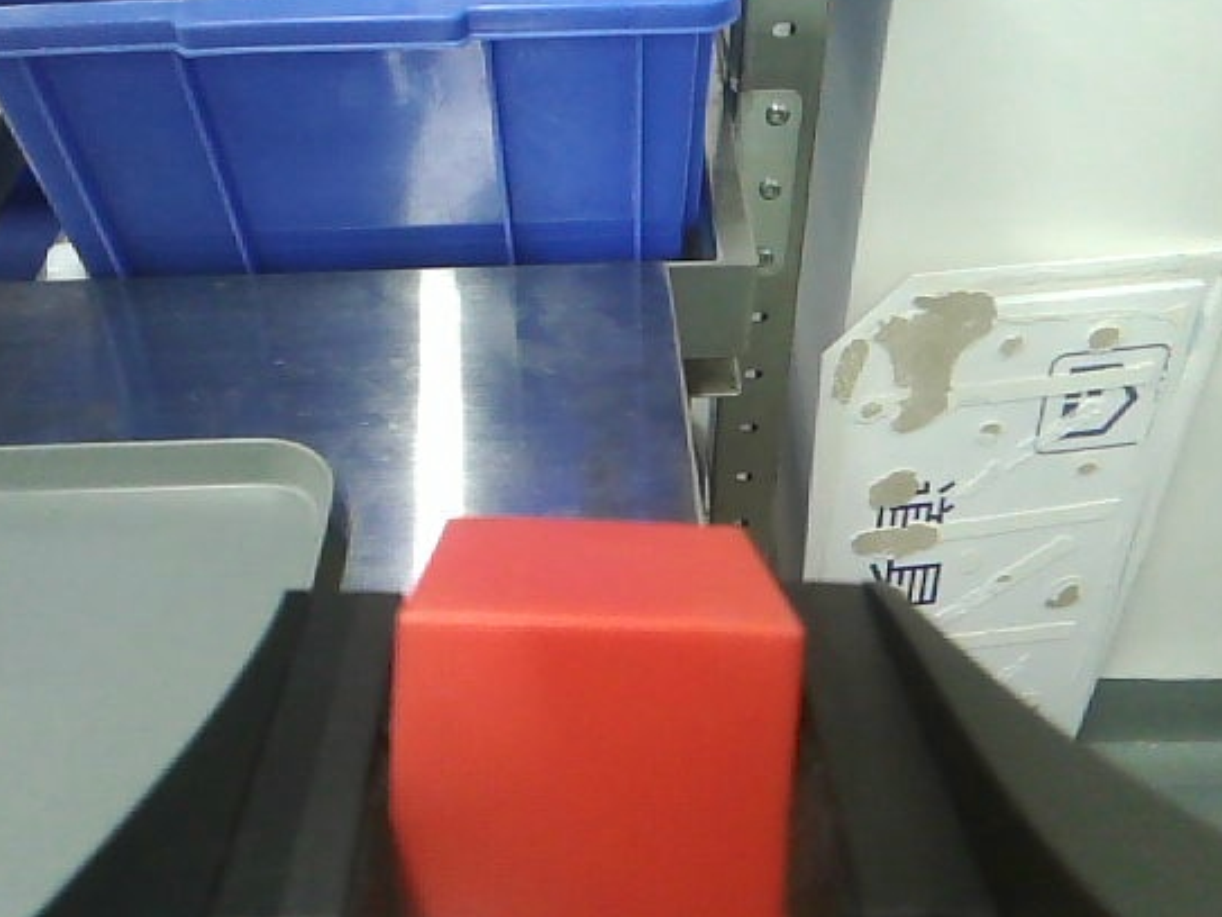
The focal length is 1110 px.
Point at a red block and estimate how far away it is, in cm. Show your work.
Pixel: (596, 679)
Edge pixels: (391, 727), (800, 727)
Size in pixels = 800 − 391 = 409 px
Actual size ≈ 3.2 cm
Distance from the camera = focal length × actual size ÷ size in pixels = 1110 × 3.2 ÷ 409 = 8.7 cm
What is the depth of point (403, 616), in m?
0.09
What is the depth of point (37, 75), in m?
0.49
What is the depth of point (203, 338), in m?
0.53
